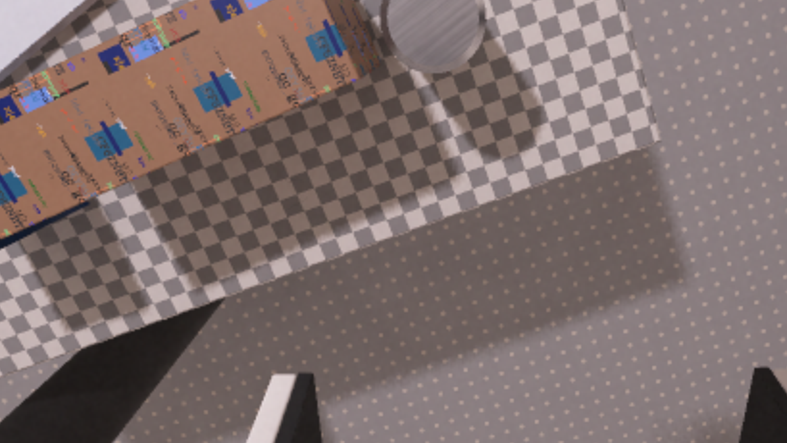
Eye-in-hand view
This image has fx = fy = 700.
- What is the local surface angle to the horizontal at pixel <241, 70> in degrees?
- 0 degrees
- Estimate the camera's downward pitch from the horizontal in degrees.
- 75 degrees
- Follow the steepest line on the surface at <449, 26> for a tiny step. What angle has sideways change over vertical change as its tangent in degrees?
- 90 degrees
